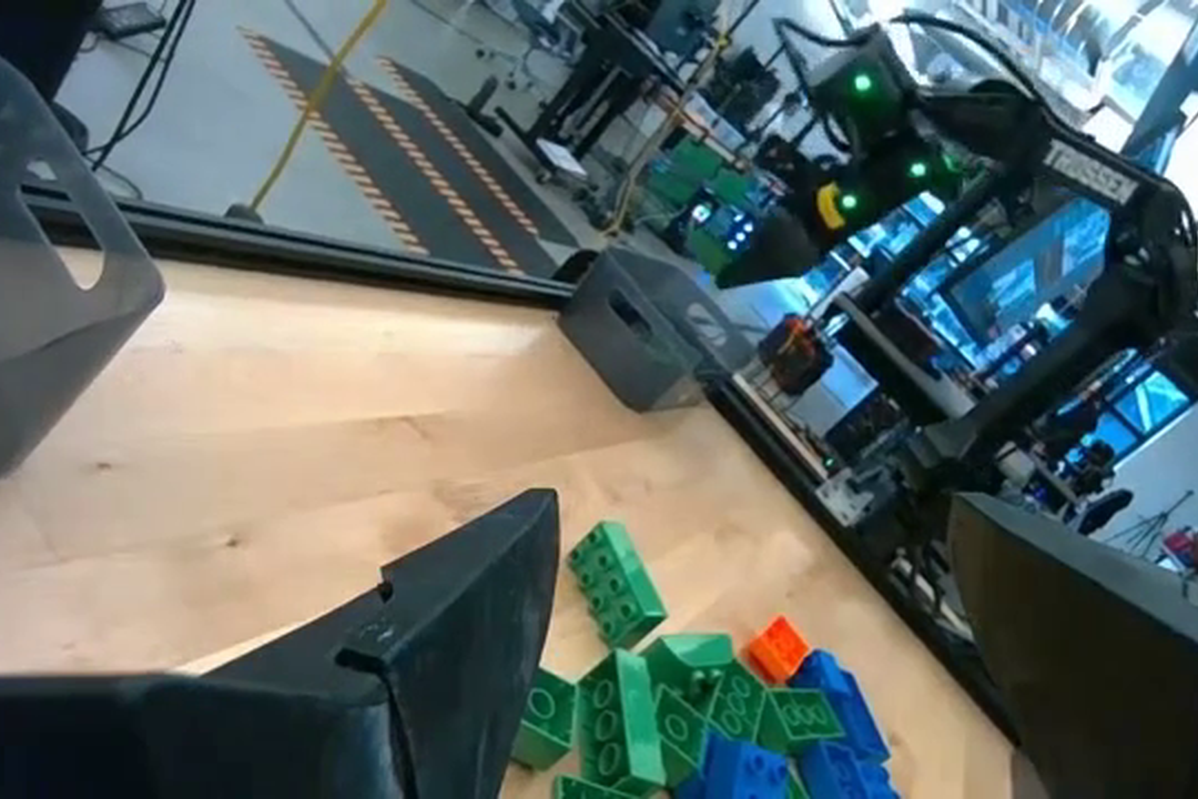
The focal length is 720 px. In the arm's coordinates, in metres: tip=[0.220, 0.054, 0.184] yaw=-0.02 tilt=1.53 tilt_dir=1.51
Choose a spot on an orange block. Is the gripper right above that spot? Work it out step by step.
Orange block: pixel (775, 651)
Spot straight below the gripper: below the image
Error right in the image ≈ 0.220 m
Error up in the image ≈ 0.276 m
Image right, in the arm's axes = (cos(yaw), sin(yaw)) = (cos(-0.02), sin(-0.02)) = (1.000, -0.020)
Image up, in the arm's axes = (-sin(yaw), cos(yaw)) = (0.020, 1.000)
Move = error right × image right + error up × image up = 0.220 × (1.000, -0.020) + 0.276 × (0.020, 1.000) = (0.226, 0.272) m
Target = tip + move = (0.220, 0.054) + (0.226, 0.272) = (0.446, 0.326) m
Distance to move = √(0.226² + 0.272²) = 0.354 m
Lined up (within 0.02 m)? 0.354 ≥ 0.02, so no
